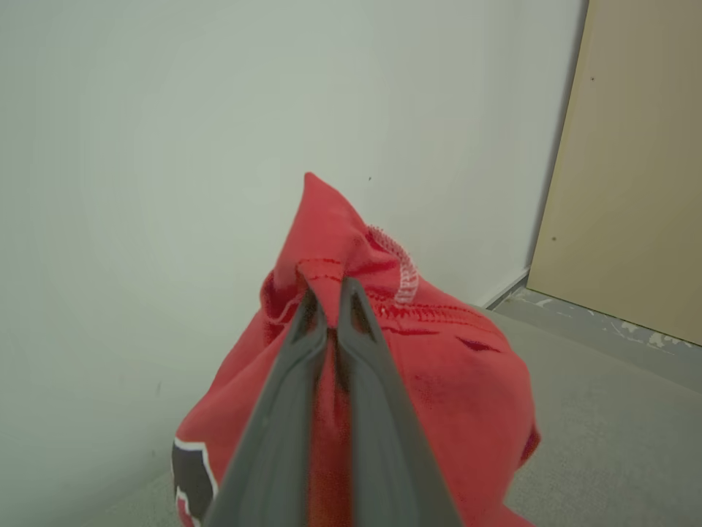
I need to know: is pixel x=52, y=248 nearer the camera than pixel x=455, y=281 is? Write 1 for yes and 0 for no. 1
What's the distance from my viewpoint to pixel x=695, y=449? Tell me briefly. Roughly 360 millimeters from the viewpoint.
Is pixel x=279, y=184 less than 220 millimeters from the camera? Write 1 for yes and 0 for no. 0
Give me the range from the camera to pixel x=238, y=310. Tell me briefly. Roughly 481 millimeters from the viewpoint.
